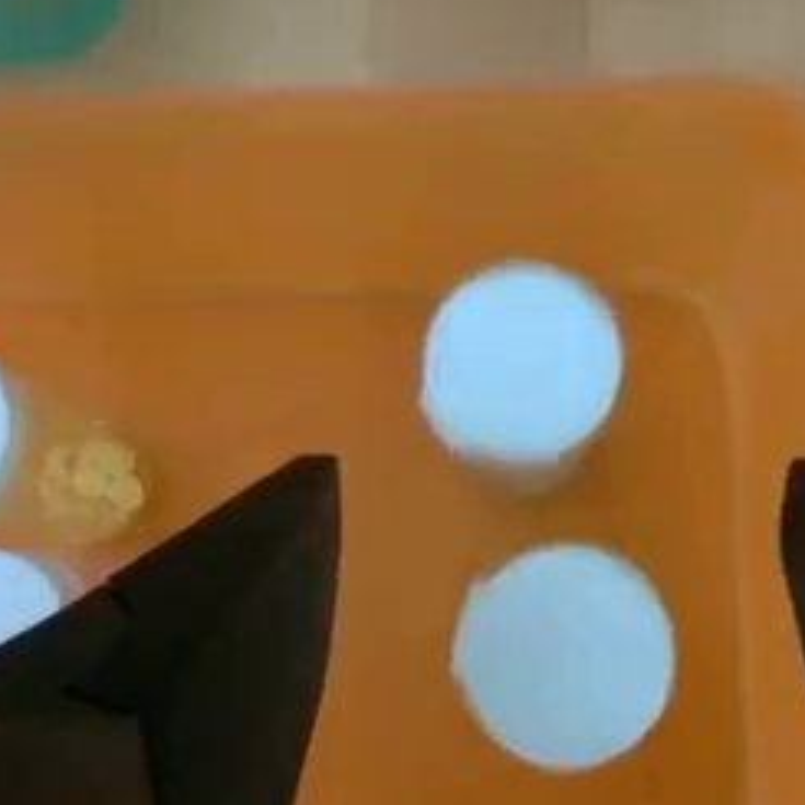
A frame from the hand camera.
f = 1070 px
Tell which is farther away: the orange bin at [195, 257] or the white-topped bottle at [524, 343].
the orange bin

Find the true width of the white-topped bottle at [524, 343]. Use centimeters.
2.6 cm

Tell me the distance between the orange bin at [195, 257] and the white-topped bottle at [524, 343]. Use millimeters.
87 mm

